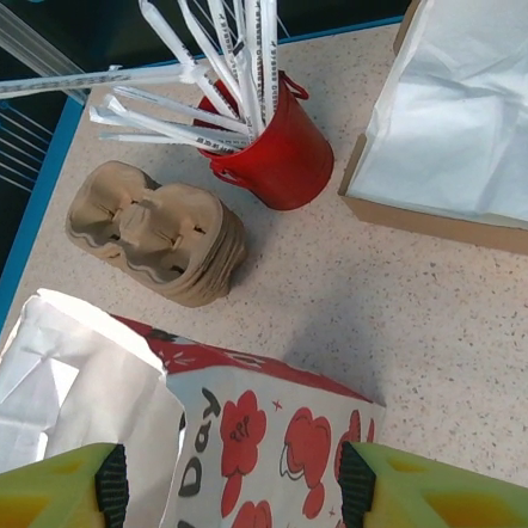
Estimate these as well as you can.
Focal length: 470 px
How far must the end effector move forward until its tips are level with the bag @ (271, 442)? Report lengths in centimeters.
11.0 cm
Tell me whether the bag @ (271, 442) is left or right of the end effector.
right
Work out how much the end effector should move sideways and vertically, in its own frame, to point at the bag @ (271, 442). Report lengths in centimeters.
right by 2.2 cm; down by 10.1 cm
